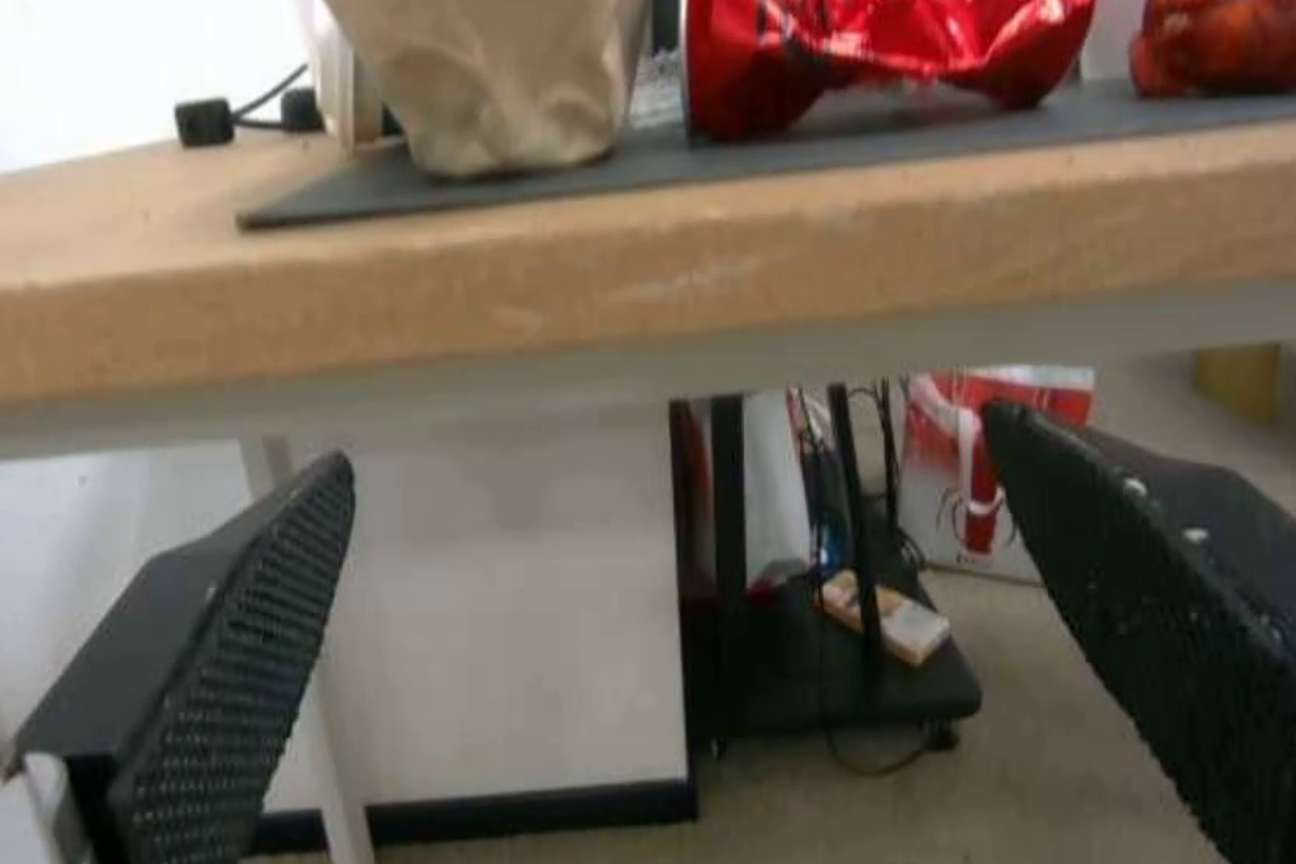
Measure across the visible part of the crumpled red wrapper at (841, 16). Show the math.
Physical size ≈ 12.3 cm
Edge pixels: (684, 26), (1095, 2)
Apparent size = √((1095 - 684)² + (26 - 2)²) = 412 px
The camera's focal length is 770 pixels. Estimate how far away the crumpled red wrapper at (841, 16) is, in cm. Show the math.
Depth = focal length × physical size / apparent size = 770 × 12.3 / 412 = 23.0 cm
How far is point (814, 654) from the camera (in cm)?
113.7
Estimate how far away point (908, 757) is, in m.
1.069
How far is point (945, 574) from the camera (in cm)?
141.3
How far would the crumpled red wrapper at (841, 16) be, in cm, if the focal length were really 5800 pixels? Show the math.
Depth = focal length × physical size / apparent size = 5800 × 12.3 / 412 = 173.2 cm
